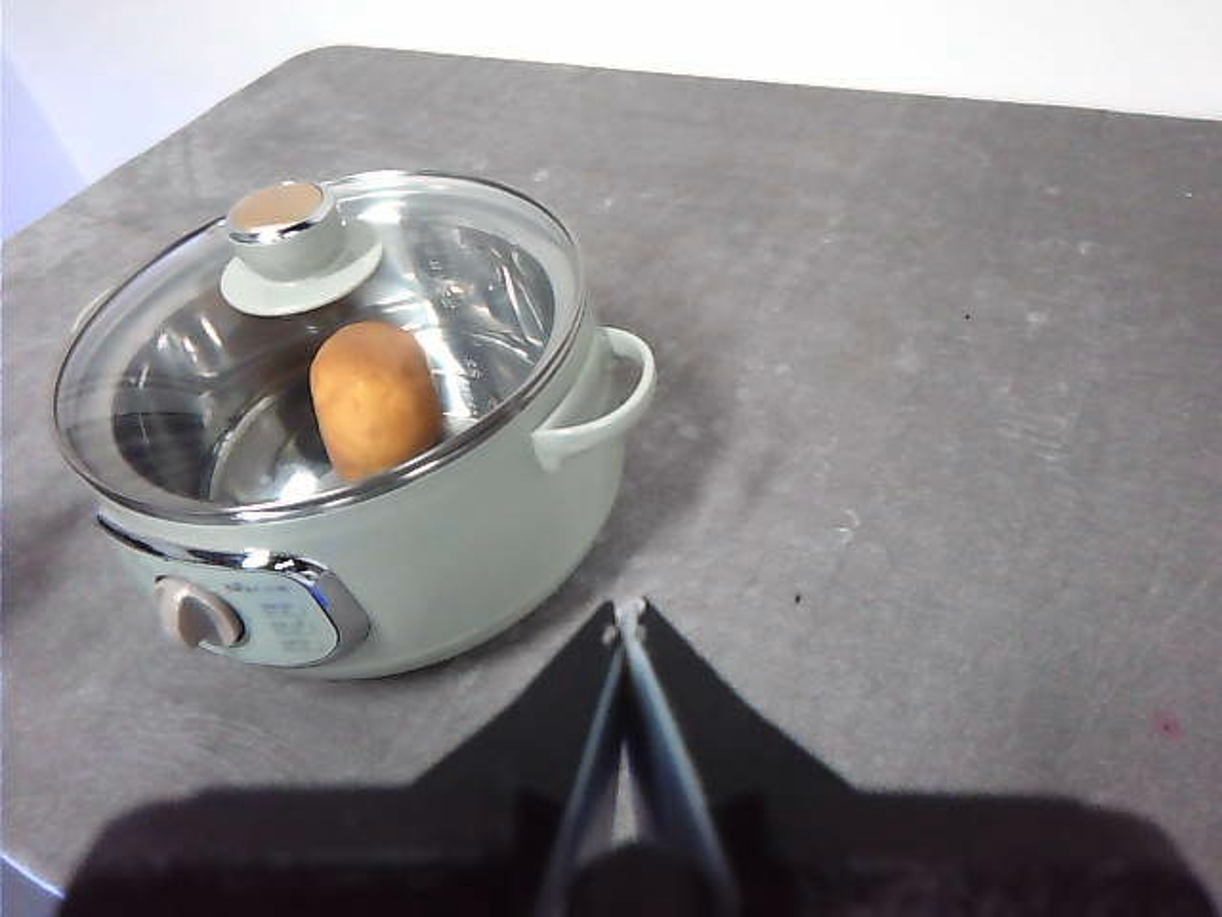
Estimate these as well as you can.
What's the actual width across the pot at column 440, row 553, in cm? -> About 22.0 cm
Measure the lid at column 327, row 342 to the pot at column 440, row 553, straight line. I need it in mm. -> About 141 mm
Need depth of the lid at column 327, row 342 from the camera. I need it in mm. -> About 426 mm
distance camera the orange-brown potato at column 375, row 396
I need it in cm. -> About 40.7 cm
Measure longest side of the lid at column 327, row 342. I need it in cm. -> About 23.5 cm
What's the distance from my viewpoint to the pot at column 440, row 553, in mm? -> About 350 mm
